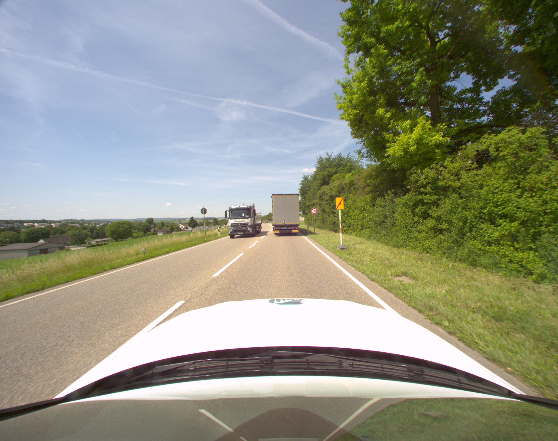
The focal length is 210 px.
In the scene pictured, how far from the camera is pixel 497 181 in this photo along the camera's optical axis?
18.2ft

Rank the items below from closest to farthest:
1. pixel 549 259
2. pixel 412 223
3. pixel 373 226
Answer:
pixel 549 259
pixel 412 223
pixel 373 226

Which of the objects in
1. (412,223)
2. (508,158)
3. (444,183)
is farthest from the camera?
(412,223)

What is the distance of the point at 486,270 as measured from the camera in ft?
17.1

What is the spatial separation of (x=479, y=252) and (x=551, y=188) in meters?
2.03

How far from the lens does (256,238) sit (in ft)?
59.3

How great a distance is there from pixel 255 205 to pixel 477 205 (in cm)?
1884

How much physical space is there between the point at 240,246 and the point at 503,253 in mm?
11472

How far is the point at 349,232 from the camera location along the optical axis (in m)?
17.2

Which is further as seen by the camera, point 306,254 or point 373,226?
point 373,226

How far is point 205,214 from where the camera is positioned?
64.5 ft

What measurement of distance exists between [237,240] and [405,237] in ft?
40.6

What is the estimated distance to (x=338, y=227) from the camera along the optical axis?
20504mm

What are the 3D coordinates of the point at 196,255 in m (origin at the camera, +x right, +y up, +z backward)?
(-4.20, -1.75, -10.15)

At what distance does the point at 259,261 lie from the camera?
7.84 metres

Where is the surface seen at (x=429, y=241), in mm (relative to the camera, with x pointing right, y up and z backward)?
(5464, -838, -7804)

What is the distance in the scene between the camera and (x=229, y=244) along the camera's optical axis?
1482 centimetres

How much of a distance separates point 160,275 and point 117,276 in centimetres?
157

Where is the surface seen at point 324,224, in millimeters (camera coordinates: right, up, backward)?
(5425, -608, -27453)

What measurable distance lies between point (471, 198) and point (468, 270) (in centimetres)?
235

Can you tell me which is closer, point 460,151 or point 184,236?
point 460,151

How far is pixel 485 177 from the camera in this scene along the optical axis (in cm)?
643

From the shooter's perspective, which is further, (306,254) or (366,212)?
(366,212)
